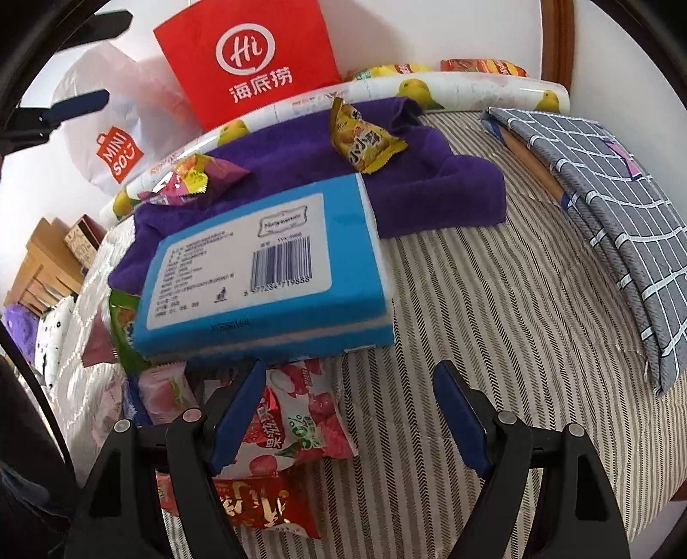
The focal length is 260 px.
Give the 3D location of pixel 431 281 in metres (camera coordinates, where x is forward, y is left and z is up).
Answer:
(0.167, -0.053, 0.008)

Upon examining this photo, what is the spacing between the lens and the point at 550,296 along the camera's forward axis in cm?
14.2

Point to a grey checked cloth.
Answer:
[610,207]

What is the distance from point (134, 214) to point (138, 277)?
0.15 m

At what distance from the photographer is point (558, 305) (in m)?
0.14

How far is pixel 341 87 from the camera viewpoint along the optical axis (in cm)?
26.8

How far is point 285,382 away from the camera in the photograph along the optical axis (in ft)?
0.43

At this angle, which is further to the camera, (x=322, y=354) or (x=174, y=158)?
(x=174, y=158)

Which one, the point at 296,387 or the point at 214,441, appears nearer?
the point at 214,441

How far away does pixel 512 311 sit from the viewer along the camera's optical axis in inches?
5.67

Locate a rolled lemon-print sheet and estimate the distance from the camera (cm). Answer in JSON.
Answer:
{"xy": [451, 90], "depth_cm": 26.2}

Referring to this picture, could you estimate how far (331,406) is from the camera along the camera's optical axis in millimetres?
126

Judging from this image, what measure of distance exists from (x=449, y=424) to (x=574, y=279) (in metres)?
0.15

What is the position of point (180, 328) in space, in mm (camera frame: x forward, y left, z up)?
(115, 86, -18)

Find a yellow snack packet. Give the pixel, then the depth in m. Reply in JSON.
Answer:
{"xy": [365, 140], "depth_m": 0.218}

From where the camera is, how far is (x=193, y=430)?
2.38 inches

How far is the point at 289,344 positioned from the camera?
13.1 centimetres

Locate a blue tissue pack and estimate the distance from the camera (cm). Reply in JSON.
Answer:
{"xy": [266, 267], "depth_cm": 11.9}

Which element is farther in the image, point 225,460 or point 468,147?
point 468,147

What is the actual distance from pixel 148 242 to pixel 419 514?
1.082 feet

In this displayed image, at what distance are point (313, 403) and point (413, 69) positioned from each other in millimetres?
472

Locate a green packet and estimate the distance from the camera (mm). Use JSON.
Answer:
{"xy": [123, 331], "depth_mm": 129}

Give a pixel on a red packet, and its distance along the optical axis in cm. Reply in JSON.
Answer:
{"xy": [258, 503], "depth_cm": 9.3}
